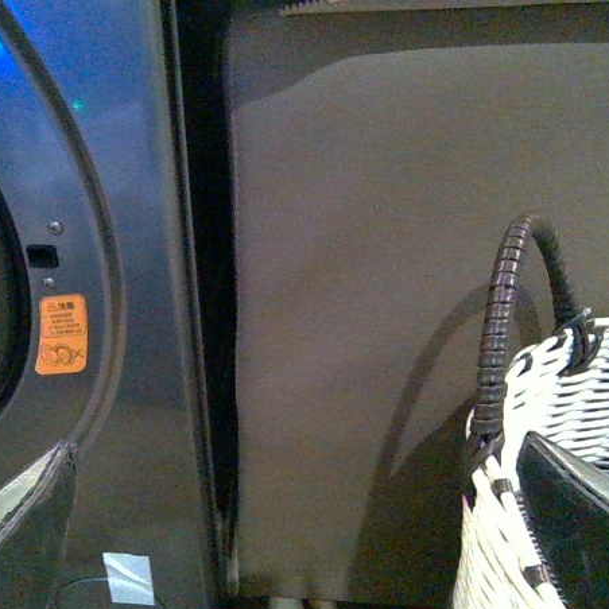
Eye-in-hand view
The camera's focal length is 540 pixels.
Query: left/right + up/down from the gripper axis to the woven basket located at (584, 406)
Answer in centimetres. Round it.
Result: Move the gripper 21 centimetres right and 14 centimetres down.
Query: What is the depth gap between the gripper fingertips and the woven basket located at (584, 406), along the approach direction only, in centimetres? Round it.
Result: 20 centimetres forward.
